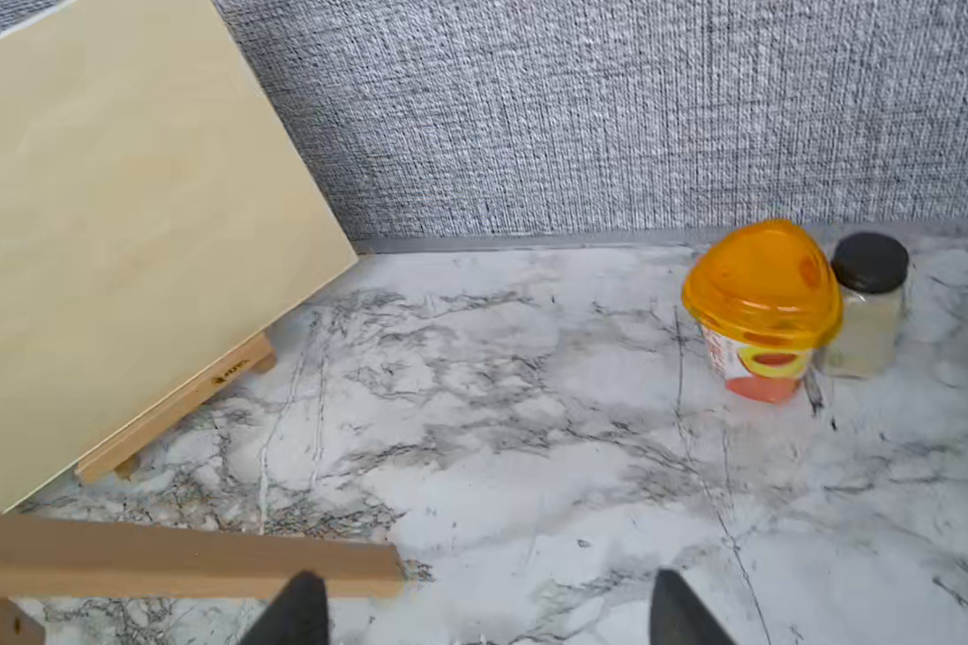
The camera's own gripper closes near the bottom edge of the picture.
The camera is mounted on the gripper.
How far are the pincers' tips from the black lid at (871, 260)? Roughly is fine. about 40cm
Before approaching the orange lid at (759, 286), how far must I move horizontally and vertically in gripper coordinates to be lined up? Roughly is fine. 18cm right; 10cm down
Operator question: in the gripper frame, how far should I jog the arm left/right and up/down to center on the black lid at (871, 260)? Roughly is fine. 25cm right; 8cm down
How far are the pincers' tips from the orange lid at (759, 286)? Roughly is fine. about 36cm
